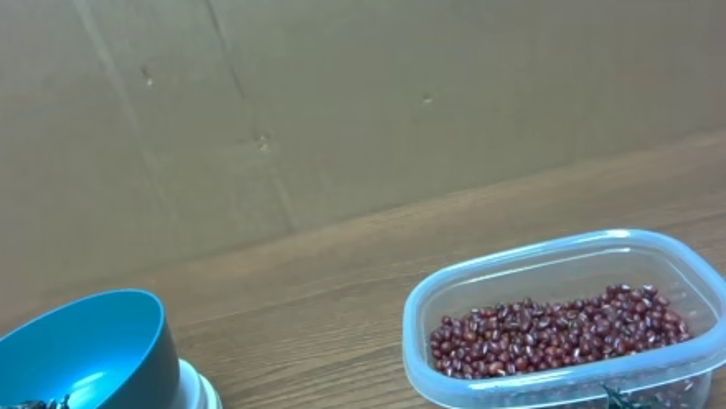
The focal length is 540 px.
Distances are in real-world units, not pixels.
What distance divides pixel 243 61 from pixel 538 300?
404 mm

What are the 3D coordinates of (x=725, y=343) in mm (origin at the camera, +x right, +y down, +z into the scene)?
(154, 60, 232)

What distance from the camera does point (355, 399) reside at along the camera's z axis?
1.189 feet

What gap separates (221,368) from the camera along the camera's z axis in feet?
1.44

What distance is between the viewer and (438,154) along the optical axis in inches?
23.98

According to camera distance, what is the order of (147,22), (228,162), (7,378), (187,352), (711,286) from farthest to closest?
(228,162)
(147,22)
(187,352)
(7,378)
(711,286)

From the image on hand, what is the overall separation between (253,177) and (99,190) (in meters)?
0.20

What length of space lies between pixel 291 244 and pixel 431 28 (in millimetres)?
283

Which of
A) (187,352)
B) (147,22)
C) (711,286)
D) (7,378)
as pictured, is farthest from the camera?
(147,22)

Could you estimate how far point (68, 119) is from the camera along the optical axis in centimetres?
61.6

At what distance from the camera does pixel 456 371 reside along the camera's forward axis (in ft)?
0.99

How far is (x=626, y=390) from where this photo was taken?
0.762ft

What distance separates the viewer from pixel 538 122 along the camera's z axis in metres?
0.59

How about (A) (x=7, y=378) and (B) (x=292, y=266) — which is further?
(B) (x=292, y=266)

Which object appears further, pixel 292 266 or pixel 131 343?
pixel 292 266

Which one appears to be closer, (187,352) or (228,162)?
(187,352)

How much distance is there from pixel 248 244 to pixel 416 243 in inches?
9.24

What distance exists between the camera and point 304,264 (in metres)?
0.57

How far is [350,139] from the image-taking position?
1.995 feet

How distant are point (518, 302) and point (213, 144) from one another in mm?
412

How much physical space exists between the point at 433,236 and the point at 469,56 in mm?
190

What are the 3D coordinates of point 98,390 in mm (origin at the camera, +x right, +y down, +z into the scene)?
(-197, 138, 379)

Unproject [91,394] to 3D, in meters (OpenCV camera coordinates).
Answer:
(-0.201, 0.141, 0.378)
